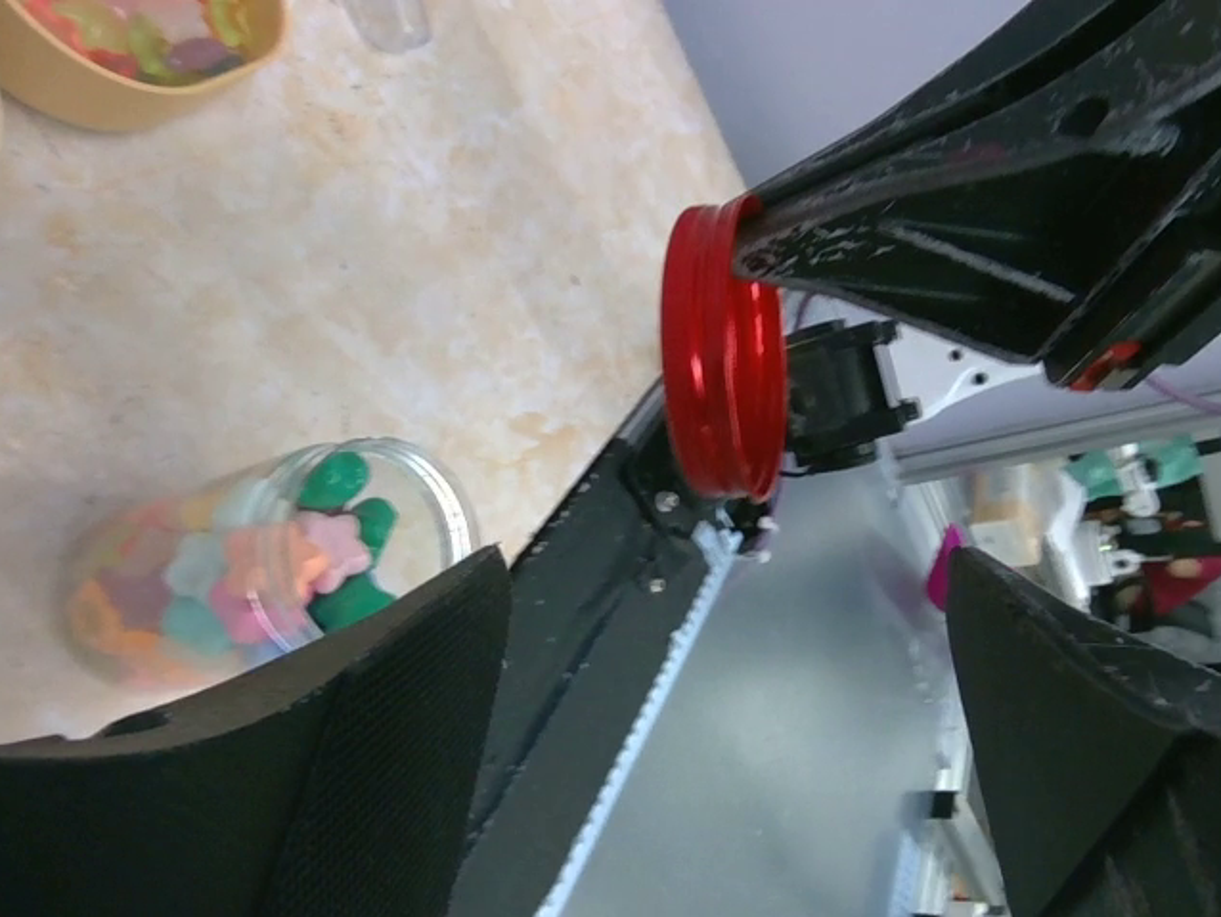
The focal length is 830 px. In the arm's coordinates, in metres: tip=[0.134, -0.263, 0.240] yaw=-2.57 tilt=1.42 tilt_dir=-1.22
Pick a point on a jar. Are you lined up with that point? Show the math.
Jar: pixel (232, 569)
Where the gripper would land if lowered straight down: (141, 684)
Error right in the image: about -0.024 m, ignoring height (the point only appears right of the landing spot because of the viewpoint)
Error up in the image: about 0.017 m
Image right, in the arm's axes = (cos(yaw), sin(yaw)) = (cos(-2.57), sin(-2.57)) = (-0.841, -0.541)
Image up, in the arm's axes = (-sin(yaw), cos(yaw)) = (0.541, -0.841)
Move = error right * image right + error up * image up = -0.024 * (-0.841, -0.541) + 0.017 * (0.541, -0.841) = (0.029, -0.001) m
Goal = tip + move = (0.134, -0.263) + (0.029, -0.001) = (0.163, -0.264) m
Distance to move = sqrt(0.029^2 + (-0.001)^2) = 0.029 m
Lined up (within 0.02 m)? 0.029 >= 0.02, so no
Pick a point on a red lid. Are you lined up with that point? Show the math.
Red lid: pixel (722, 311)
Where the gripper would land if lowered straight down: (141, 684)
Error right in the image: about -0.014 m, ignoring height (the point only appears right of the landing spot because of the viewpoint)
Error up in the image: about 0.046 m
Image right, in the arm's axes = (cos(yaw), sin(yaw)) = (cos(-2.57), sin(-2.57)) = (-0.841, -0.541)
Image up, in the arm's axes = (-sin(yaw), cos(yaw)) = (0.541, -0.841)
Move = error right * image right + error up * image up = -0.014 * (-0.841, -0.541) + 0.046 * (0.541, -0.841) = (0.037, -0.031) m
Goal = tip + move = (0.134, -0.263) + (0.037, -0.031) = (0.171, -0.294) m
Distance to move = sqrt(0.037^2 + (-0.031)^2) = 0.048 m
Lined up (within 0.02 m)? 0.048 >= 0.02, so no
